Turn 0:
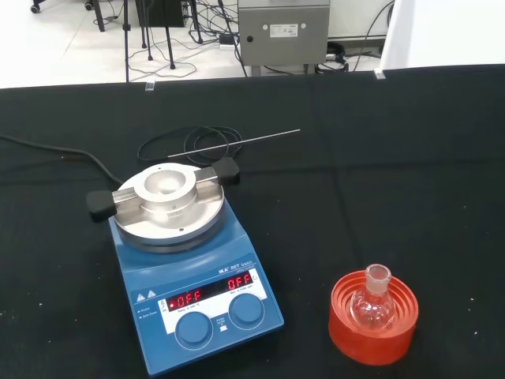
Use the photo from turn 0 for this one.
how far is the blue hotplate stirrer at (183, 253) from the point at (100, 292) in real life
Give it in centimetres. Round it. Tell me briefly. 13 centimetres
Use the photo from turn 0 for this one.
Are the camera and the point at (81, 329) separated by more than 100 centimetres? nope
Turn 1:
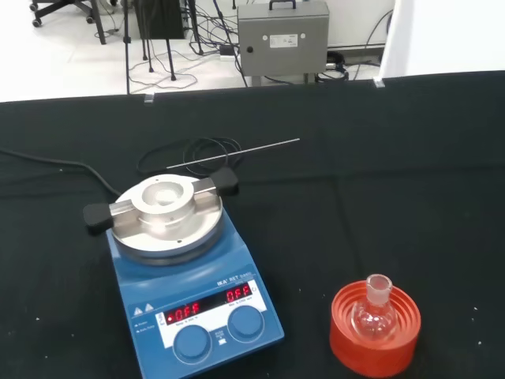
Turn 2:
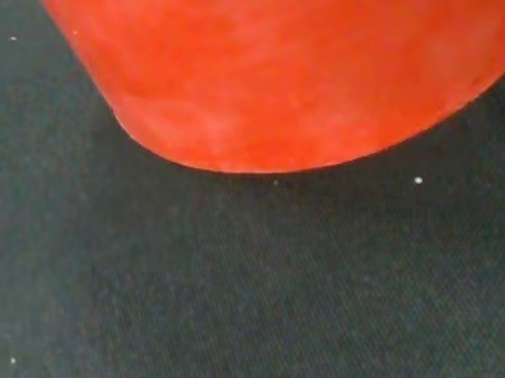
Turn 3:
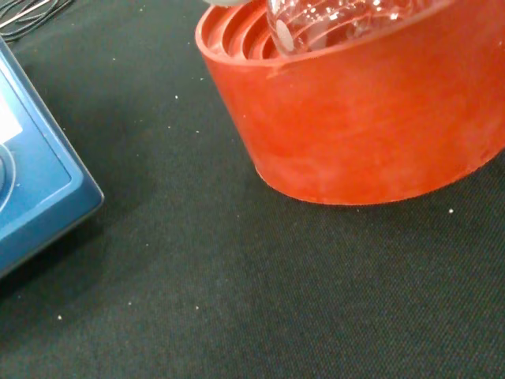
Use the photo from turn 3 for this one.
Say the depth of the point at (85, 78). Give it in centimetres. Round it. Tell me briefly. Approximately 30 centimetres.
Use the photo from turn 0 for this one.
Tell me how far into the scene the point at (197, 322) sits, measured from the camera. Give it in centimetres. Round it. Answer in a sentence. The camera is 53 centimetres from the point at (197, 322).
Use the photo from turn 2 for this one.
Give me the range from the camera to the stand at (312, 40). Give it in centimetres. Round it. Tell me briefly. Estimated at 14 centimetres.
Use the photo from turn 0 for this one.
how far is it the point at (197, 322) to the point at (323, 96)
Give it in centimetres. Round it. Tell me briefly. ~60 centimetres
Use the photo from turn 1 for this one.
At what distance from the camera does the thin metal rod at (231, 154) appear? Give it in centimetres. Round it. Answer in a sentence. The thin metal rod at (231, 154) sits about 86 centimetres away.
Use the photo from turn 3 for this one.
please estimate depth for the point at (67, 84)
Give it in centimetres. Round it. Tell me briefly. Close to 30 centimetres.
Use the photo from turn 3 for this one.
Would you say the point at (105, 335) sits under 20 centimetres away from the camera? yep
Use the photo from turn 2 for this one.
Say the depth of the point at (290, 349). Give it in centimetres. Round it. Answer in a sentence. It's roughly 14 centimetres from the lens.
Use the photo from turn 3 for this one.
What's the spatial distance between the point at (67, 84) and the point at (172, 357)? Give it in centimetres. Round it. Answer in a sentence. The distance is about 23 centimetres.
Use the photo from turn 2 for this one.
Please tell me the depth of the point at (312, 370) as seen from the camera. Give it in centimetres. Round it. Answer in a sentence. It's roughly 14 centimetres from the lens.
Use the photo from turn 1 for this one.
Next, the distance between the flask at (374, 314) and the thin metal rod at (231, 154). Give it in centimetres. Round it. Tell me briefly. Roughly 43 centimetres in a straight line.
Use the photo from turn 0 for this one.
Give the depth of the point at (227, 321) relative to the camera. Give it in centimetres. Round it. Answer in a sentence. The point at (227, 321) sits about 54 centimetres away.
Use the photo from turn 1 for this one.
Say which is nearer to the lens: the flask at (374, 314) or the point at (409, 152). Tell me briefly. Looks like the flask at (374, 314).
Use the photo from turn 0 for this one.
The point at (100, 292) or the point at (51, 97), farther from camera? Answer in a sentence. The farther one is the point at (51, 97).
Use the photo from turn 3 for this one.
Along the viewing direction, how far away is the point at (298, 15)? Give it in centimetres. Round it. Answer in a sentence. That's 14 centimetres.
